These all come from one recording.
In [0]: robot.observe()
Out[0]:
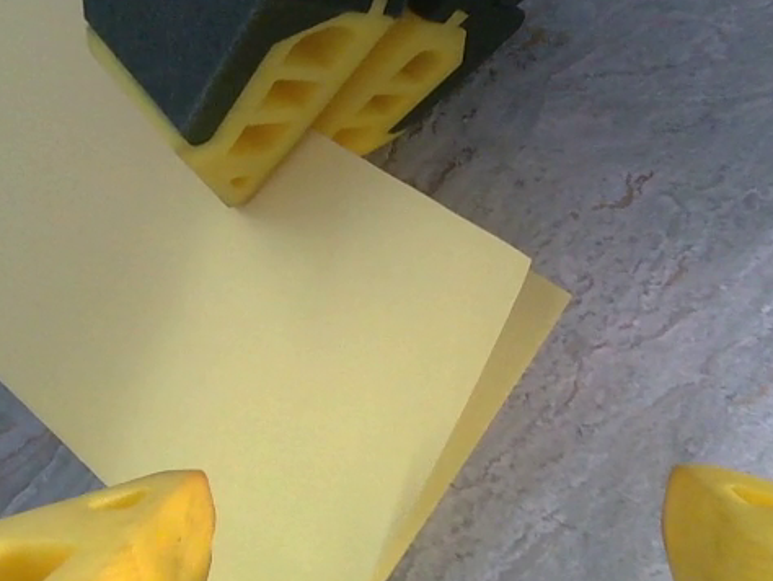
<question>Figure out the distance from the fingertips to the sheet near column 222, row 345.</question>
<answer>It measures 2.7 inches.</answer>
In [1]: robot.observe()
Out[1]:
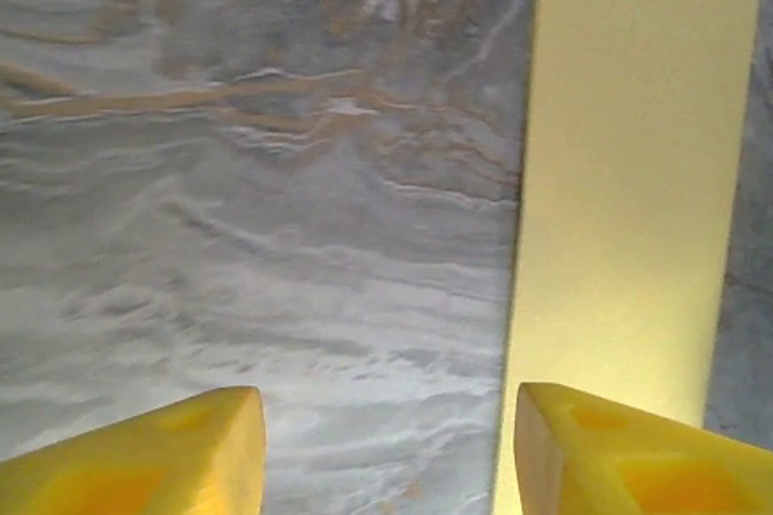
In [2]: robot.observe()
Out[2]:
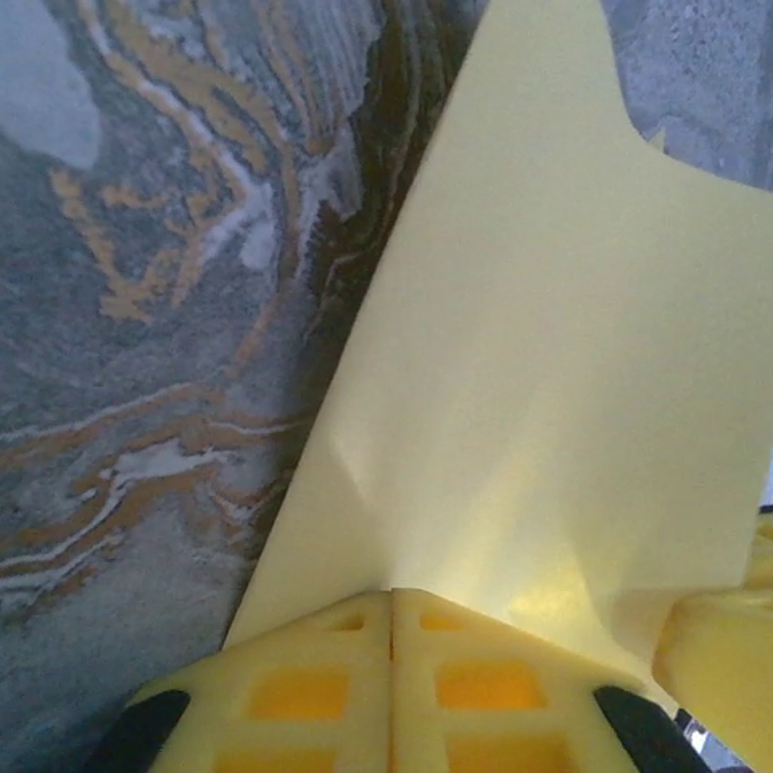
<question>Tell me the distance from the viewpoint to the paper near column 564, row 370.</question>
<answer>About 4.1 inches.</answer>
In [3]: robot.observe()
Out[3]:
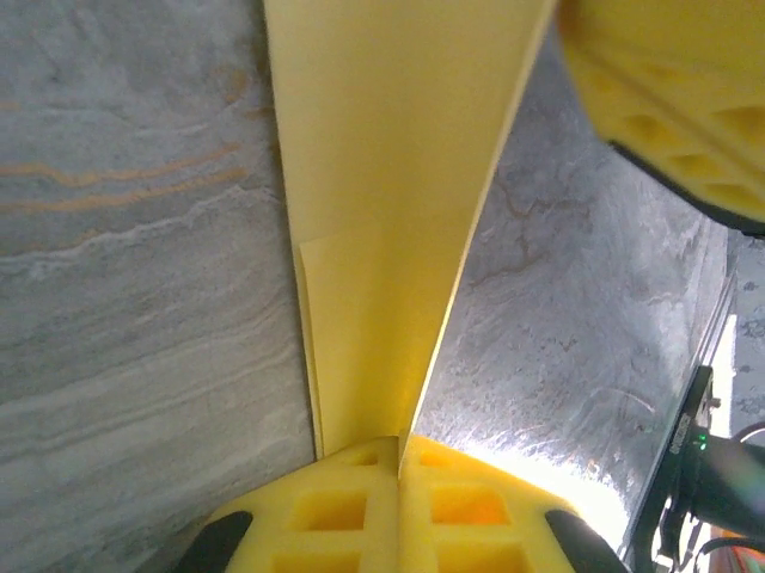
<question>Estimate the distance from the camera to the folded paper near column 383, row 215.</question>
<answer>The folded paper near column 383, row 215 sits about 3.4 inches away.</answer>
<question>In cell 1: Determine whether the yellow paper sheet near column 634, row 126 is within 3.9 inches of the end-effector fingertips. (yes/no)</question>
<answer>no</answer>
